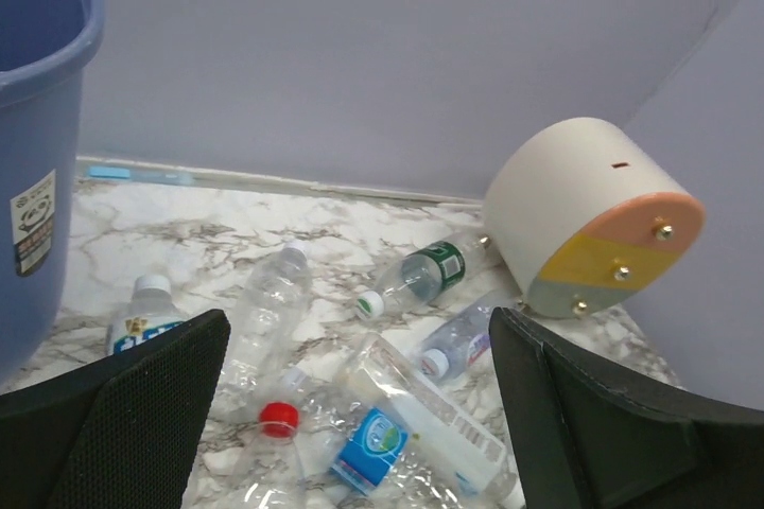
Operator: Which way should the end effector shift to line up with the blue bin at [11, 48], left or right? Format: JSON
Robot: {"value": "left"}
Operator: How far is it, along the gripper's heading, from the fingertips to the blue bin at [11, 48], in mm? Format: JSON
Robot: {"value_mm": 206}
